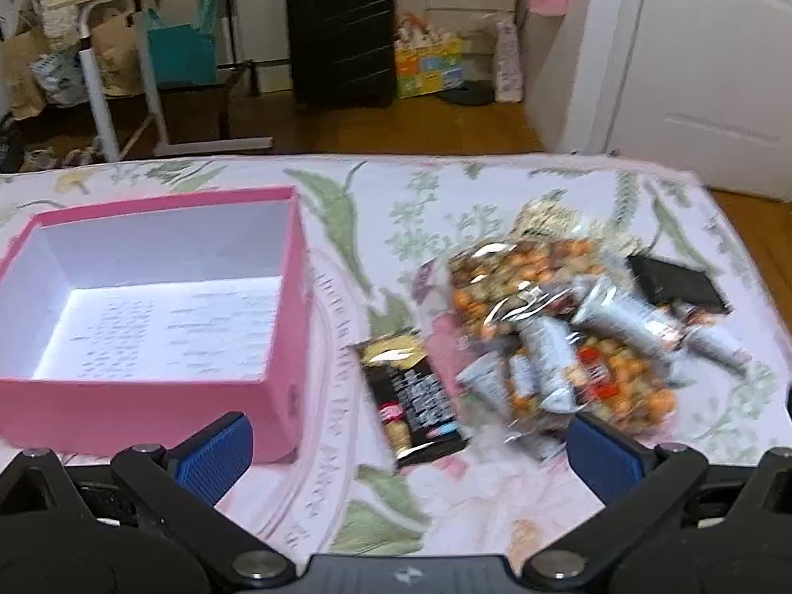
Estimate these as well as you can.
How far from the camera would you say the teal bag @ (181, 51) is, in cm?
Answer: The camera is 139.0 cm from the teal bag @ (181, 51).
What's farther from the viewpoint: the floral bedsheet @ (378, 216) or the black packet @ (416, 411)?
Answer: It's the floral bedsheet.
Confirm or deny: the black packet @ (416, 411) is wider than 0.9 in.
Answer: yes
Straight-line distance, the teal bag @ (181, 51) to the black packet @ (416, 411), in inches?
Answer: About 60.1 in apart.
